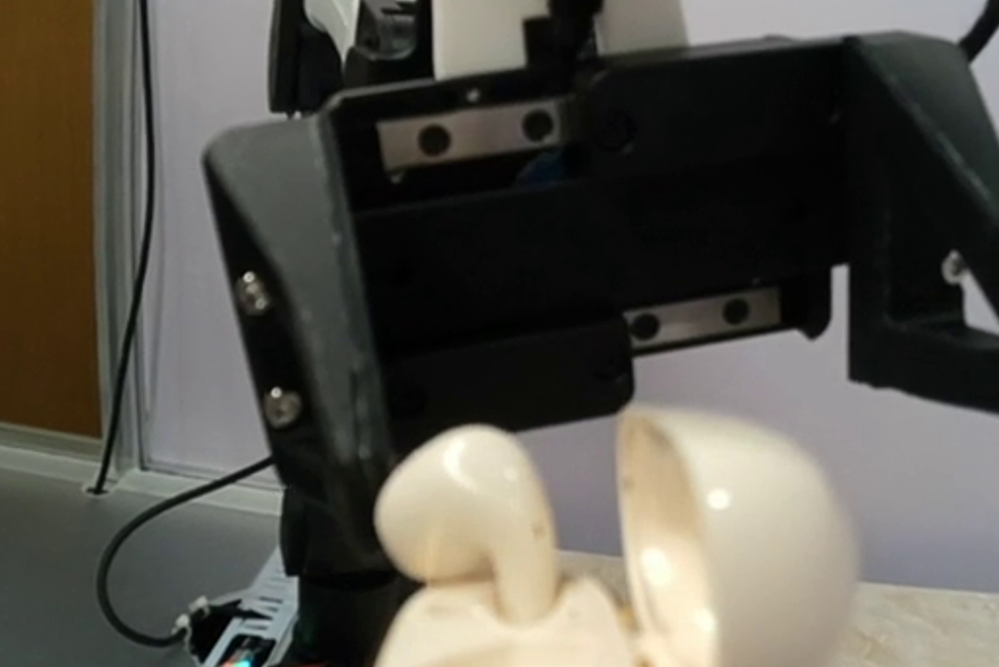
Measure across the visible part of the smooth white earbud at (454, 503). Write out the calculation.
True size ~ 1.9 cm
Opposite edges: (394, 476), (556, 549)
Apparent size = sqrt((556 - 394)**2 + (549 - 476)**2) = 178 px
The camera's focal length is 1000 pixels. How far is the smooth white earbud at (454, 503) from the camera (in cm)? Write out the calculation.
Distance from the camera = focal length * true size / apparent size = 1000 * 1.9 / 178 = 10.7 cm
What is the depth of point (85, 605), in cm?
63.1
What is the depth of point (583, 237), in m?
0.192
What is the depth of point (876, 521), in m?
0.788
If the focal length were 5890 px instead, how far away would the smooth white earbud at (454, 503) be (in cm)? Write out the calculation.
Distance from the camera = focal length * true size / apparent size = 5890 * 1.9 / 178 = 62.9 cm
